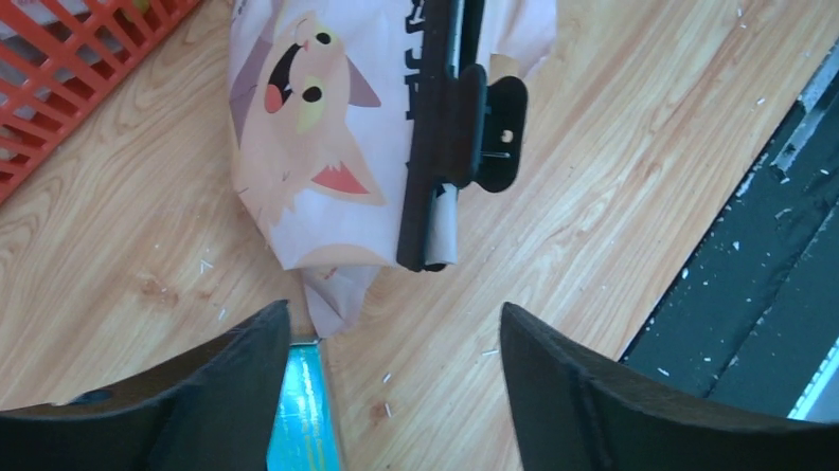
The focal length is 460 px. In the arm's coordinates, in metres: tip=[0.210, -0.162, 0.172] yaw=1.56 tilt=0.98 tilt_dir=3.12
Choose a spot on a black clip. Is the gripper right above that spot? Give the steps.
Black clip: pixel (469, 113)
Going straight down, the gripper lands at: (389, 305)
Gap right in the image ≈ 0.022 m
Gap up in the image ≈ 0.060 m
Image right, in the arm's axes = (cos(yaw), sin(yaw)) = (cos(1.56), sin(1.56)) = (0.011, 1.000)
Image up, in the arm's axes = (-sin(yaw), cos(yaw)) = (-1.000, 0.011)
Move = gap right * image right + gap up * image up = 0.022 * (0.011, 1.000) + 0.060 * (-1.000, 0.011) = (-0.060, 0.023) m
New position = tip + move = (0.210, -0.162) + (-0.060, 0.023) = (0.150, -0.139) m
Length of the move = sqrt((-0.060)^2 + 0.023^2) = 0.064 m
Lined up (within 0.02 m)? 0.064 >= 0.02, so no
